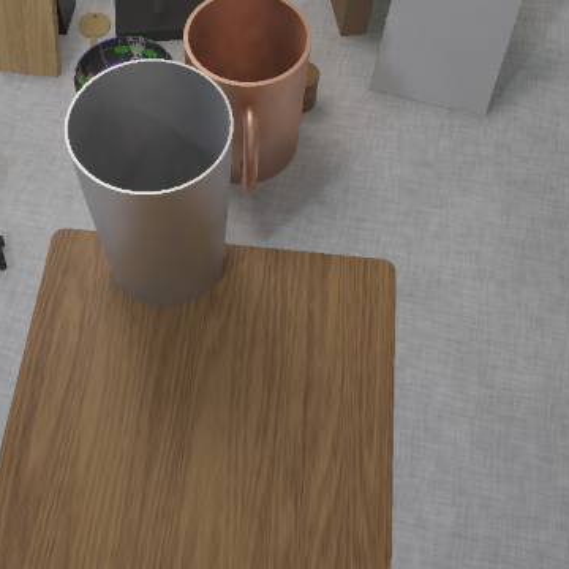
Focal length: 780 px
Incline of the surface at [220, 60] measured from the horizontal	90 degrees
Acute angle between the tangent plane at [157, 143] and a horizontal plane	88 degrees
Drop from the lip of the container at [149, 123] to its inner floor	148 mm
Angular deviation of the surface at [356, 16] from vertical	0 degrees
